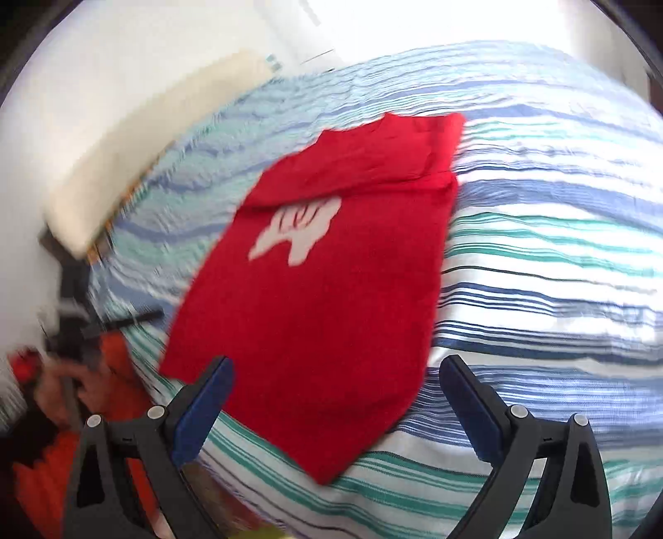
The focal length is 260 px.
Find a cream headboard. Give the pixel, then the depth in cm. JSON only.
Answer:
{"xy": [137, 166], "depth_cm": 73.6}

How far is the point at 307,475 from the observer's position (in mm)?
131

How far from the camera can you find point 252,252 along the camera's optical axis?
308 millimetres

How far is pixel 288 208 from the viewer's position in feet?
1.08

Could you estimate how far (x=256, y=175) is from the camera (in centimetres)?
49.8

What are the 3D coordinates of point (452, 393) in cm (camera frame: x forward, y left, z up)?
(8.8, -4.7, -4.5)

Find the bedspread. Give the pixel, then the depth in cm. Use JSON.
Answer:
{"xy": [539, 257], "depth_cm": 14.2}

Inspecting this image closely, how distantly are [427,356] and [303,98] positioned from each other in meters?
1.11

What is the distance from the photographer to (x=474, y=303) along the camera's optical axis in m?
0.15

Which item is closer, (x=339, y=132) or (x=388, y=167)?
(x=388, y=167)

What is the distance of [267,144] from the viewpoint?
0.60 metres

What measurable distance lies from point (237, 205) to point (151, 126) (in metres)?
0.88

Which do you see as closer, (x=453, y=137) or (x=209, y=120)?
(x=453, y=137)

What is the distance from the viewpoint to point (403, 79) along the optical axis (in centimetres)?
51.3

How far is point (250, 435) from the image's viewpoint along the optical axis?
0.17 metres

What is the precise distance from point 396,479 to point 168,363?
0.29 meters

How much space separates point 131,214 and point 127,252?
0.18 metres

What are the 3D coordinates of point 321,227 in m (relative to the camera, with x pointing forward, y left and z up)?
(0.272, 0.015, 0.059)

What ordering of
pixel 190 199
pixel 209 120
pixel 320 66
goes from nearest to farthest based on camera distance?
pixel 190 199, pixel 209 120, pixel 320 66
